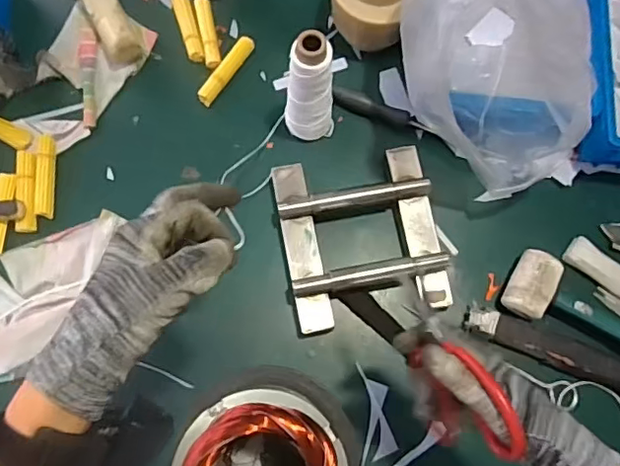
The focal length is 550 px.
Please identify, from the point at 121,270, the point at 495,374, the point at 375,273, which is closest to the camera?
the point at 121,270

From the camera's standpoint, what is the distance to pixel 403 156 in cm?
65.9

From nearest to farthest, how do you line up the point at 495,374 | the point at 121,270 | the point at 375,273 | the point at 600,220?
1. the point at 121,270
2. the point at 495,374
3. the point at 375,273
4. the point at 600,220

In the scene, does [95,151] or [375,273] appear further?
[95,151]

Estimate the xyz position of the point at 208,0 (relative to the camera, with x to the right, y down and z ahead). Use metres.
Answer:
(-0.131, -0.299, 0.713)

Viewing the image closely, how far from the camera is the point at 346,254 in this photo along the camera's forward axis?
0.682 m

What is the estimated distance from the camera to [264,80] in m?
0.701

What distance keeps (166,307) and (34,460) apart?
102 millimetres

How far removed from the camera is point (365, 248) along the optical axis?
26.92 inches

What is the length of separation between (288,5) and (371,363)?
47.1 cm

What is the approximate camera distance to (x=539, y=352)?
1.999 feet

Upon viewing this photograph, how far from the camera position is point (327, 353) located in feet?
2.086

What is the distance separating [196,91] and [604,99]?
1.551ft

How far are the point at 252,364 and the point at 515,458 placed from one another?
32.7 cm

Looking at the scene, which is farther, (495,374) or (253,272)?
(253,272)

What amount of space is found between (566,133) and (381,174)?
21.4 cm

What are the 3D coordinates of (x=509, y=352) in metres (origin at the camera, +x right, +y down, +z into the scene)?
(0.227, 0.136, 0.631)

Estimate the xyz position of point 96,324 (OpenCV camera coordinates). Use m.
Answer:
(-0.115, 0.049, 0.297)

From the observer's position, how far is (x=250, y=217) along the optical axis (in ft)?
2.143

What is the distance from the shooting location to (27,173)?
0.644 m

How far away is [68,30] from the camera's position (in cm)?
70.9

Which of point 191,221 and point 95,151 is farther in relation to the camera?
point 95,151

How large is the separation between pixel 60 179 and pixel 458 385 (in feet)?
1.722
